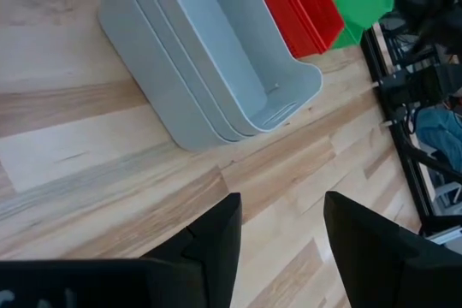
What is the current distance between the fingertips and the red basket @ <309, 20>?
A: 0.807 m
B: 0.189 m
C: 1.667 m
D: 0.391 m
D
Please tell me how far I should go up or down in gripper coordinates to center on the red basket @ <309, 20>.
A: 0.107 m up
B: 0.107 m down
A
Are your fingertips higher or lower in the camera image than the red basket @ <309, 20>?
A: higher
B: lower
B
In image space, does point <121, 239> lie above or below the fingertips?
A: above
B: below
B
